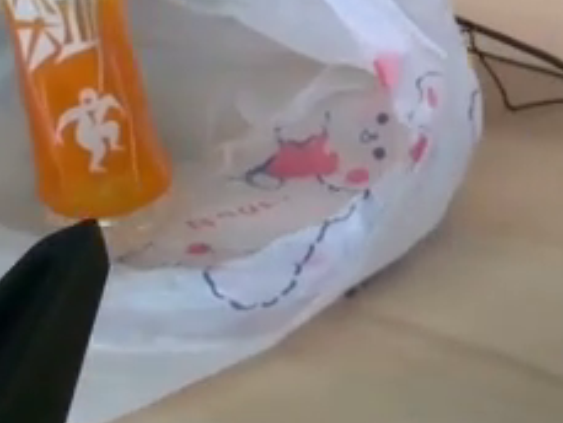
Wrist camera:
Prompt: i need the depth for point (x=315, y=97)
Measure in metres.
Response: 0.525 metres

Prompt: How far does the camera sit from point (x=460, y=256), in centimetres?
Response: 40.0 centimetres

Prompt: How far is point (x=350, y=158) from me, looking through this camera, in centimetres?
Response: 49.6 centimetres

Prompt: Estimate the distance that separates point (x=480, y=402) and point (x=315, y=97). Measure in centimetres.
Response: 27.0 centimetres

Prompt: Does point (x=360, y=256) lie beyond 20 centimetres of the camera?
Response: Yes

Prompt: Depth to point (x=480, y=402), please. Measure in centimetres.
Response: 30.7 centimetres

